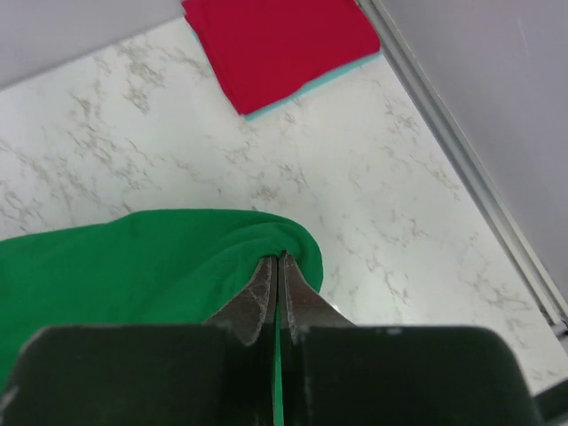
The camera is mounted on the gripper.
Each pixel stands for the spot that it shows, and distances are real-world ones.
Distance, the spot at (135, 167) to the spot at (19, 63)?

23.8cm.

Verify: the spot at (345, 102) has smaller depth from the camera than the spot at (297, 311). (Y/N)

N.

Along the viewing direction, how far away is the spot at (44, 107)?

52.4cm.

